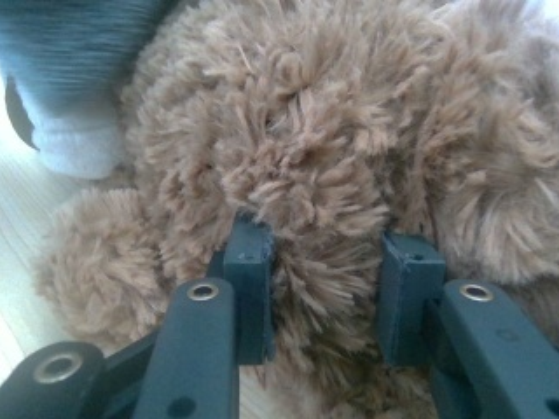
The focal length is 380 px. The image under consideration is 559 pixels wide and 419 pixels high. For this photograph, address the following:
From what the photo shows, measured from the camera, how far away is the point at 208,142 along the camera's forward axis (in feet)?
0.32

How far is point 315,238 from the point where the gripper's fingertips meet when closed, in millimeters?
24

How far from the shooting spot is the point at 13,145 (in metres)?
0.26

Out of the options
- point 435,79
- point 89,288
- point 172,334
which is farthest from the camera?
point 89,288

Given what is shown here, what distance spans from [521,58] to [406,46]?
0.02 meters

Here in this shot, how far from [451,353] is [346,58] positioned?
0.07 meters

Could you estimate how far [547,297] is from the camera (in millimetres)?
76

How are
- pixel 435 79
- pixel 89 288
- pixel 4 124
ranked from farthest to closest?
pixel 4 124 > pixel 89 288 > pixel 435 79

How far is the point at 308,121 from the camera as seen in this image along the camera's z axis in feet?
0.28

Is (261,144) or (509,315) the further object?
(261,144)

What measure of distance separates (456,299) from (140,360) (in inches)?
2.25

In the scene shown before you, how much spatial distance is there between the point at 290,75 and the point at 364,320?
6.0 cm

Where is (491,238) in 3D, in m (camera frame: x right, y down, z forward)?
(0.046, 0.006, 0.081)

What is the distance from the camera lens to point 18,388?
0.175ft

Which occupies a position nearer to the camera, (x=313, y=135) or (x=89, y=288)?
(x=313, y=135)

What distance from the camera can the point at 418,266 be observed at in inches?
2.99

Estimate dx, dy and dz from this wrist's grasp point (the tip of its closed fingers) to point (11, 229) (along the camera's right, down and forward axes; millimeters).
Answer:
(-153, 2, 90)

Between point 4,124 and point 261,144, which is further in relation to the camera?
point 4,124

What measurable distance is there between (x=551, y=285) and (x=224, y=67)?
8.7 cm

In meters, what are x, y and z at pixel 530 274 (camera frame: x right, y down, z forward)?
(0.052, 0.013, 0.077)

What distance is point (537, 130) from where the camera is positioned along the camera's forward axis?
76 millimetres

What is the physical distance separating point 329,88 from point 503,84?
0.04 meters

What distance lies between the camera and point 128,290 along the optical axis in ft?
0.39

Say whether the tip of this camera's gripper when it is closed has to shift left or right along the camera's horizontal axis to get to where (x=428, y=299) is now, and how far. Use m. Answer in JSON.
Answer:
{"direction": "right", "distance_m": 0.020}

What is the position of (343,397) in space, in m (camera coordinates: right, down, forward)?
(0.015, 0.045, 0.090)

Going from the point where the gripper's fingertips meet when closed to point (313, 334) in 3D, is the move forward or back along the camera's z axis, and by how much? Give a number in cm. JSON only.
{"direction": "back", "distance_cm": 2.3}

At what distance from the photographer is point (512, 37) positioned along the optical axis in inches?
3.08
